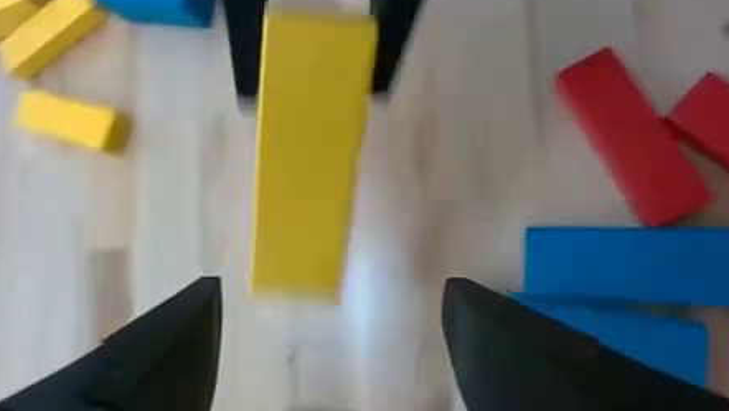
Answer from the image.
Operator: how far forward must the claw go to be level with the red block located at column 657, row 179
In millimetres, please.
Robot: 109mm
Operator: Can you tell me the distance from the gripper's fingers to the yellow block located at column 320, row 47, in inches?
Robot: 2.2in
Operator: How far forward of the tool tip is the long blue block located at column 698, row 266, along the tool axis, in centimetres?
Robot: 8.9cm
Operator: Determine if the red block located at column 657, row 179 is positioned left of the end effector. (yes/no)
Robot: no
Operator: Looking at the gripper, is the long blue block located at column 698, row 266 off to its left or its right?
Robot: right
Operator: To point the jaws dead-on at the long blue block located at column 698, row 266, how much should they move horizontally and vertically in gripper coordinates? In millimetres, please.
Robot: right by 149mm / down by 34mm
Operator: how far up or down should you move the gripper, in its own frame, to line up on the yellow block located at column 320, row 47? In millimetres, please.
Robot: up by 49mm
